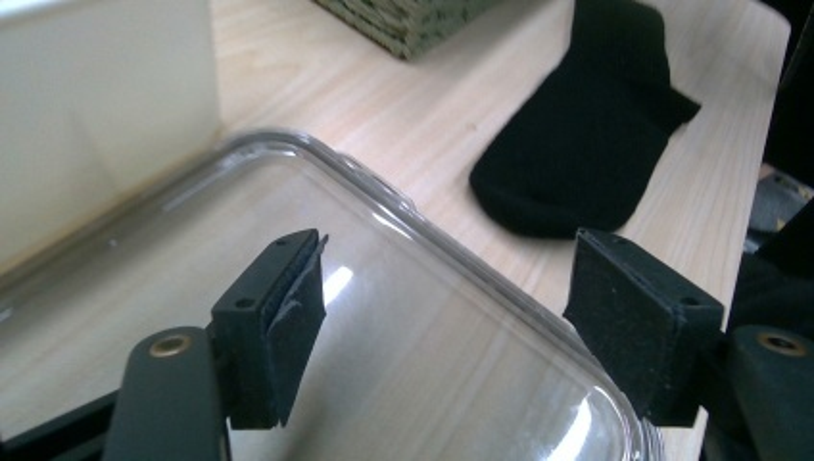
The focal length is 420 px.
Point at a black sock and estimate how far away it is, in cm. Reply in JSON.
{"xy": [567, 164], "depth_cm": 21.1}
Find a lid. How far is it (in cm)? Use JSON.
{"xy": [450, 377], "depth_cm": 14.7}
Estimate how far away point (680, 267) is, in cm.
20.0
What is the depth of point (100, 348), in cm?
12.6
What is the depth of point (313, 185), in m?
0.17
